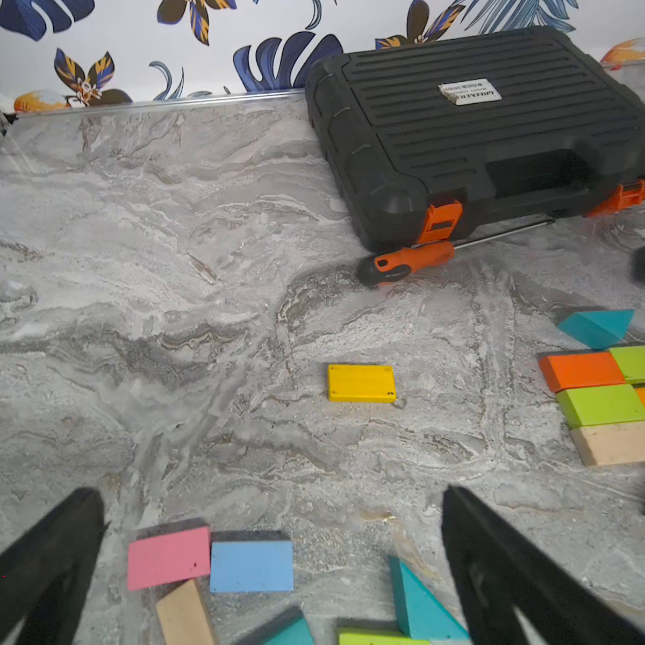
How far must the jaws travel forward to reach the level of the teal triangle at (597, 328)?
Roughly 22.9 cm.
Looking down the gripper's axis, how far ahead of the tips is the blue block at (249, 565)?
Roughly 9.3 cm.
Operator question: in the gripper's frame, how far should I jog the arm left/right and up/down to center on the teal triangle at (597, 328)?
Right by 30.4 cm; down by 8.2 cm.
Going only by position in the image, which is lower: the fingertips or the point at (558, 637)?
The point at (558, 637).
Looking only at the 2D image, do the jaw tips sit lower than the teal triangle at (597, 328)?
Yes.
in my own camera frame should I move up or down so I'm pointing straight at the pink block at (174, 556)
Down.
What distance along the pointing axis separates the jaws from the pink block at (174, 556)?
Roughly 10.0 cm.
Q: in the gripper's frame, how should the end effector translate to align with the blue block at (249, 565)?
Left by 1.7 cm; down by 19.2 cm.
